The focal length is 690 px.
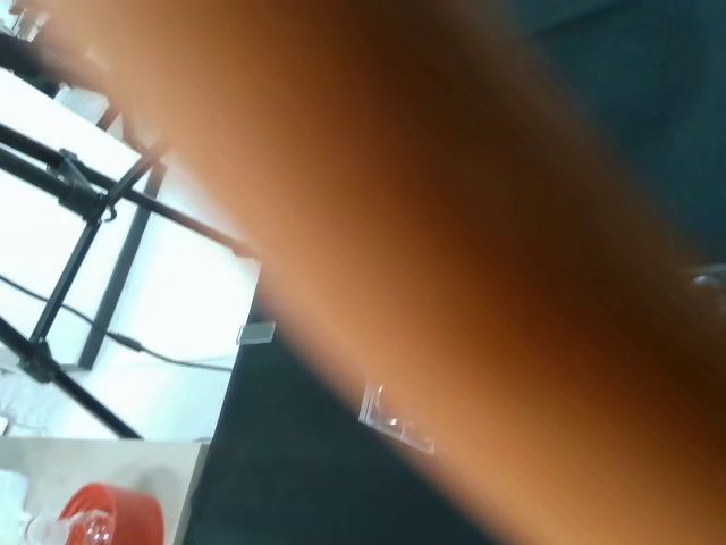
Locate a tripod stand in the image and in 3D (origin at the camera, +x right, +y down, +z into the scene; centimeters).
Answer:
[83,199], at (-32.1, -8.5, 79.3)

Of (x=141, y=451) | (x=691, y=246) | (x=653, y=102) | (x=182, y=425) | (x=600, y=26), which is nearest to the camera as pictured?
(x=691, y=246)

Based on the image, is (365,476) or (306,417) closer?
(365,476)

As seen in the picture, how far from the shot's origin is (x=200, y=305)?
2010mm

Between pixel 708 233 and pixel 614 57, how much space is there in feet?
0.564

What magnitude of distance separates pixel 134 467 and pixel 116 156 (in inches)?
78.18

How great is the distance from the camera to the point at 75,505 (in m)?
0.603

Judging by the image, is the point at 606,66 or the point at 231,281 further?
the point at 231,281

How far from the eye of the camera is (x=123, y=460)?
2.184 ft

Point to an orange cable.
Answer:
[430, 262]

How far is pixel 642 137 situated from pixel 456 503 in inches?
10.42

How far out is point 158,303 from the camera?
7.109ft

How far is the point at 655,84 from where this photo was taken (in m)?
0.473

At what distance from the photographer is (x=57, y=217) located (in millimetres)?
2251

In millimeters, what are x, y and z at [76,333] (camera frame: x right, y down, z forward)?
(-945, 195, 2278)

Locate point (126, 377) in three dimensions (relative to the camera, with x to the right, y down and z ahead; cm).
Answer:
(-71.5, 31.0, 207.8)

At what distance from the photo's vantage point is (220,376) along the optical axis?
5.895ft

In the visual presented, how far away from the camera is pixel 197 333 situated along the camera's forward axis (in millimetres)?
1956

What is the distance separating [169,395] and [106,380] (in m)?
0.359
